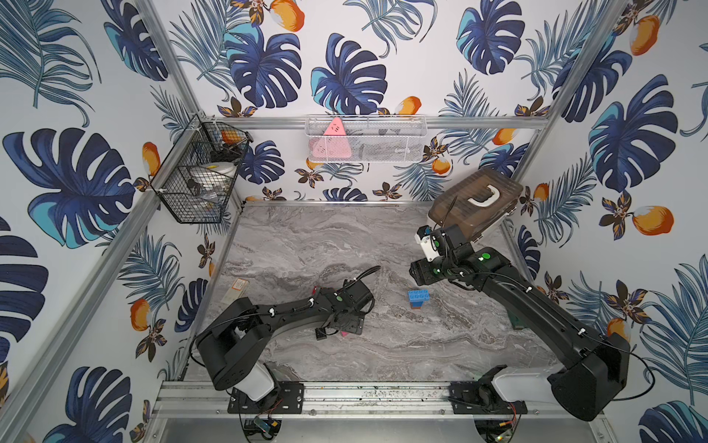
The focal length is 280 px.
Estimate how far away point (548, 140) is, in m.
0.984
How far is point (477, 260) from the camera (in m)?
0.547
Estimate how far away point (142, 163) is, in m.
0.715
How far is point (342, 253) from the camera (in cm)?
107.9
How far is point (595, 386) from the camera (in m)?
0.390
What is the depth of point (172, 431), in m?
0.730
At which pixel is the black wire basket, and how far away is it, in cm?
(195, 183), 83.8 cm
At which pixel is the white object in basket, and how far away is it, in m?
(215, 178), 0.825 m
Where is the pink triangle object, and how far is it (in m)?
(334, 141), 0.938 m
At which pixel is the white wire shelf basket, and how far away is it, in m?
(365, 138), 1.038 m
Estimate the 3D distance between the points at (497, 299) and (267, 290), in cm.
74.3
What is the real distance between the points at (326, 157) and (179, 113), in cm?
47.5
